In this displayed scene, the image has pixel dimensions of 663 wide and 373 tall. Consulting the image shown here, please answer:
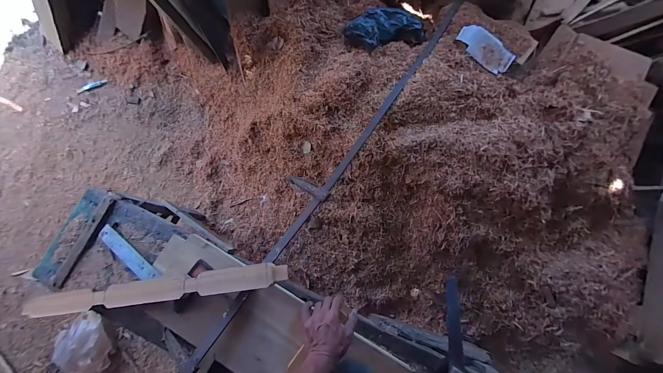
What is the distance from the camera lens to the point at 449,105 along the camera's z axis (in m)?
0.899

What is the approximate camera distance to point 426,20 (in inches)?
49.70

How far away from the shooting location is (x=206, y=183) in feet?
4.184

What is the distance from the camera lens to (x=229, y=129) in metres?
1.221

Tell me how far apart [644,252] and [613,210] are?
175 mm

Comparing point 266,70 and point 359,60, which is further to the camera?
point 266,70

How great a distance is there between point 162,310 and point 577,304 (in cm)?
130.5

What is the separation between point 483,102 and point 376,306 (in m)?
0.814

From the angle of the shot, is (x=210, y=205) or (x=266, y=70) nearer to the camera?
(x=266, y=70)

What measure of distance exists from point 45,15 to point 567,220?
2.300 metres

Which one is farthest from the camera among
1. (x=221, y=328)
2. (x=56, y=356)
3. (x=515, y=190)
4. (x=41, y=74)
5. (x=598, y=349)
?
(x=41, y=74)

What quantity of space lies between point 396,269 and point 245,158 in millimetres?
746

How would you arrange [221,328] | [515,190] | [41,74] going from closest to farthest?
[221,328] < [515,190] < [41,74]

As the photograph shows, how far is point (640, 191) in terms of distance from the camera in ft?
3.411

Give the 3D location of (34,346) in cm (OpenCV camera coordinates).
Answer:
(-134.1, 72.4, 126.5)

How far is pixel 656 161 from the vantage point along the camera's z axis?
1149 mm

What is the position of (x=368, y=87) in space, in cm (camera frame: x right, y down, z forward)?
(12.0, -32.5, 91.6)

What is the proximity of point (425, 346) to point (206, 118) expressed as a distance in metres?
1.237

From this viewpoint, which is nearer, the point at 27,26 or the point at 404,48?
the point at 404,48

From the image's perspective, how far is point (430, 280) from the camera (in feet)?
3.274

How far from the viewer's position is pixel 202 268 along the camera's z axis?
2.233 feet

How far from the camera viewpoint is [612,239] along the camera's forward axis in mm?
1028

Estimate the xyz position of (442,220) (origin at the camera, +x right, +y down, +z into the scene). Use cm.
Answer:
(36.5, 11.1, 92.3)
